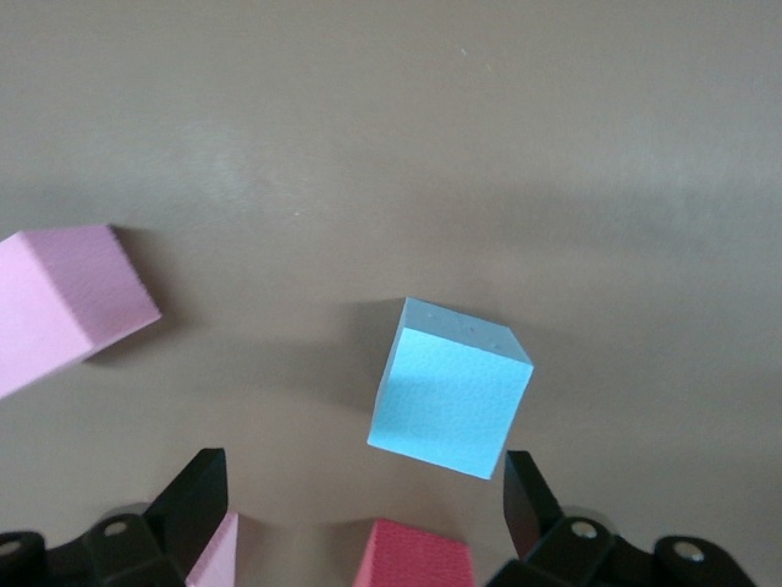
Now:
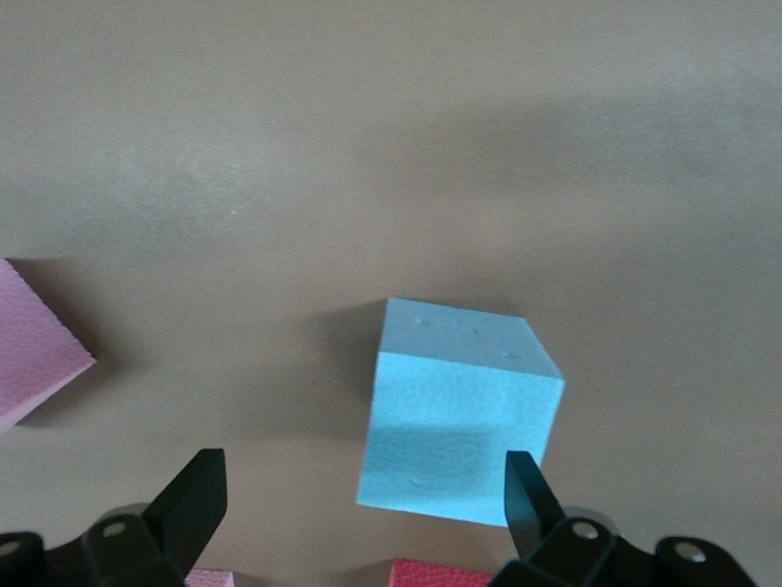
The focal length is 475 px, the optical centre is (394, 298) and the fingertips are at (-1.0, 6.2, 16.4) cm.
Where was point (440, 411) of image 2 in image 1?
[440, 378]
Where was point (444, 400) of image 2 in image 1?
[444, 370]
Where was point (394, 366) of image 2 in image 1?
[411, 339]
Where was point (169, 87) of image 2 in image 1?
[265, 113]
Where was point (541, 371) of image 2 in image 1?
[518, 358]
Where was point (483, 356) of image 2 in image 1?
[476, 343]
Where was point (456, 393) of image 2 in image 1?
[454, 366]
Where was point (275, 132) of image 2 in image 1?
[340, 159]
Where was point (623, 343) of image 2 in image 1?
[583, 358]
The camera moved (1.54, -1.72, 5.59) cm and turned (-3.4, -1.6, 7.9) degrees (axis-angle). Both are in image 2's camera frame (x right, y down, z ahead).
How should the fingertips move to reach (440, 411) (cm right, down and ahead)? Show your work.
Same point in image 1: (440, 378)
Lens distortion: small
Without the rotation = (440, 378) rotated by (3.4, 1.6, -7.9) degrees = (462, 342)
Parallax in y = 342 - 411 = -69 px
Pixels from centre = 342 - 298 = 44 px
Depth = (focal length * move down - pixels from centre * move ahead) / parallax = (475 * (-1.72) - 44 * 5.59) / (-69) = (-817 - 245.96) / (-69) = -1062.96 / (-69) = 15.4 cm
Right of the camera = (x - centre x) * depth / focal length = (440 - 394) * 15.4 / 475 = 1.5 cm
Down from the camera = (y - centre y) * depth / focal length = (411 - 298) * 15.4 / 475 = 3.7 cm
From the fingertips = (right, down, depth) - fingertips = (1.5, 3.7, 15.4) - (-1.0, 6.2, 16.4) = (2.5, -2.5, -1.0) cm
Between the fingers? no
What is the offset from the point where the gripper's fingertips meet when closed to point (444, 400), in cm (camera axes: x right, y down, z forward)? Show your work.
Same point in image 1: (444, 370)
Lens distortion: small
Without the rotation = (444, 370) rotated by (3.4, 1.6, -7.9) degrees = (465, 333)
Parallax in y = 333 - 400 = -67 px
Pixels from centre = 333 - 298 = 35 px
Depth = (focal length * move down - pixels from centre * move ahead) / parallax = (475 * (-1.72) - 35 * 5.59) / (-67) = (-817 - 195.65) / (-67) = -1012.65 / (-67) = 15.1 cm
Right of the camera = (x - centre x) * depth / focal length = (444 - 394) * 15.1 / 475 = 1.6 cm
Down from the camera = (y - centre y) * depth / focal length = (400 - 298) * 15.1 / 475 = 3.2 cm
From the fingertips = (right, down, depth) - fingertips = (1.6, 3.2, 15.1) - (-1.0, 6.2, 16.4) = (2.6, -3.0, -1.3) cm
Between the fingers? no
